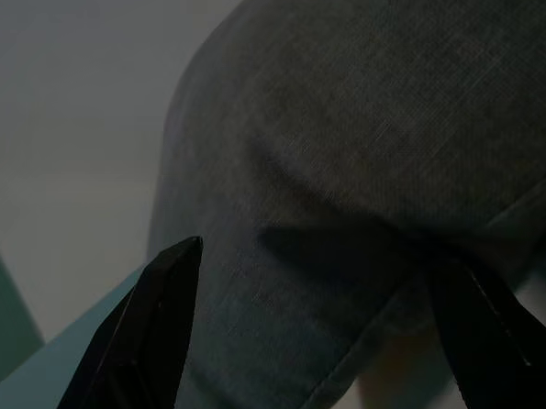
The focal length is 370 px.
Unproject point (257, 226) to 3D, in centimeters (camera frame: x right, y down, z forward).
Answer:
(-0.5, 0.7, 11.7)

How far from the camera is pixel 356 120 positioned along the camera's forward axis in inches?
3.63

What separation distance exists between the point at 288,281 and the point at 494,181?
0.211ft

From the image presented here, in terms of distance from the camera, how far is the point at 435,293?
0.10 meters

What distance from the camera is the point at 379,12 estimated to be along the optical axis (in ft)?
0.28

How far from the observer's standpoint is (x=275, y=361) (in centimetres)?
13.0

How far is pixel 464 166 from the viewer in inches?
3.17

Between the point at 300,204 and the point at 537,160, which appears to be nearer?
the point at 537,160

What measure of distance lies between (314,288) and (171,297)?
0.04m

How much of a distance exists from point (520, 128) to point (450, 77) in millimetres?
18

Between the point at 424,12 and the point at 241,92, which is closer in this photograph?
the point at 424,12

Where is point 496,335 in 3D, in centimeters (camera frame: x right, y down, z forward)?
(4.6, 2.7, 7.5)

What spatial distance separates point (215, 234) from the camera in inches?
5.29

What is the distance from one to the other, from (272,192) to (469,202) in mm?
53

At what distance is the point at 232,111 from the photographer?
12.1cm

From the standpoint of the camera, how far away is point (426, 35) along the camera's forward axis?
0.08 metres

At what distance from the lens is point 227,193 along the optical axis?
0.13 m

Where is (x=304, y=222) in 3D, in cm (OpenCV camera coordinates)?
(0.9, 0.5, 10.8)

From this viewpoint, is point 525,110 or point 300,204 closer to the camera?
point 525,110

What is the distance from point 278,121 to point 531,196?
65 mm

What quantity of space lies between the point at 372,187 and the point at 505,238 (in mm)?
33
